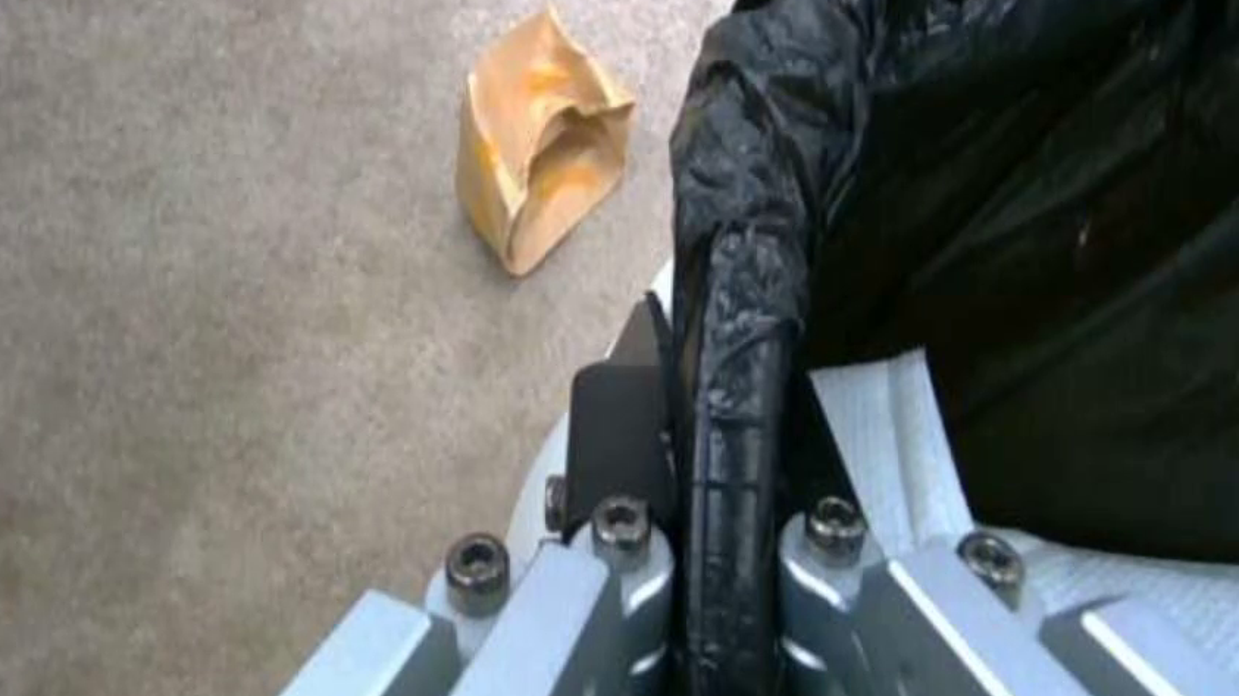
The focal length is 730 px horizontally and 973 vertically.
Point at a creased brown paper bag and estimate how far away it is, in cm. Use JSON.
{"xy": [544, 124], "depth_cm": 58.4}
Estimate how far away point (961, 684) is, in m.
0.07
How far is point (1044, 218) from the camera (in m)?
0.19
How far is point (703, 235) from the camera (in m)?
0.11
